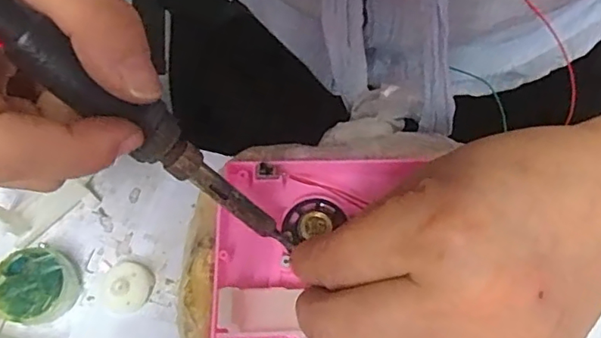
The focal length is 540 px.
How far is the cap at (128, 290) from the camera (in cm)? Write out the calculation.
Edges: (100, 286), (154, 286)
Real size ≈ 2.5 cm
Apparent size = 154 - 100 = 54 px
Depth = focal length * real size / apparent size = 540 * 2.5 / 54 = 25.0 cm
